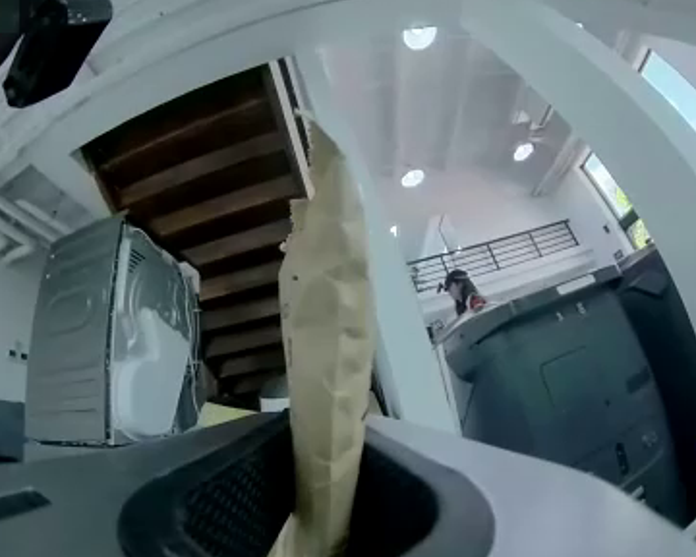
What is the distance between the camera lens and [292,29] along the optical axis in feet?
3.476

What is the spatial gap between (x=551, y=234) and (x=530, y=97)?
2.824 metres

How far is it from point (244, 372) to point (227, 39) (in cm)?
238.7

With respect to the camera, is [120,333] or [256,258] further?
[256,258]

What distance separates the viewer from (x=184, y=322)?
1.171 meters

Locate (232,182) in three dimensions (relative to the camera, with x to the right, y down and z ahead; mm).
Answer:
(-703, -593, 1659)

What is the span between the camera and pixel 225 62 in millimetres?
1104

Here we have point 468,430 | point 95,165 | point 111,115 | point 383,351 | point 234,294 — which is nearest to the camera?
point 383,351

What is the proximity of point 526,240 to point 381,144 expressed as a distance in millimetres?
3784

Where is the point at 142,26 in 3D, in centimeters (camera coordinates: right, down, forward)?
(-97.6, -124.9, 93.8)

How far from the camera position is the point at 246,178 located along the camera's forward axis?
166.4 cm

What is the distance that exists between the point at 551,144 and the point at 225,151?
227.52 inches

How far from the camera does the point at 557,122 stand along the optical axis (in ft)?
13.921

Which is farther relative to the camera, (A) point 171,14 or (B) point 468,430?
(A) point 171,14

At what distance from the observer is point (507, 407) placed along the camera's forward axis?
0.672 m

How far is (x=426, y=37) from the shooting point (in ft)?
10.324

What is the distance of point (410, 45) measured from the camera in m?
3.231

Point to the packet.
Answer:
(327, 314)
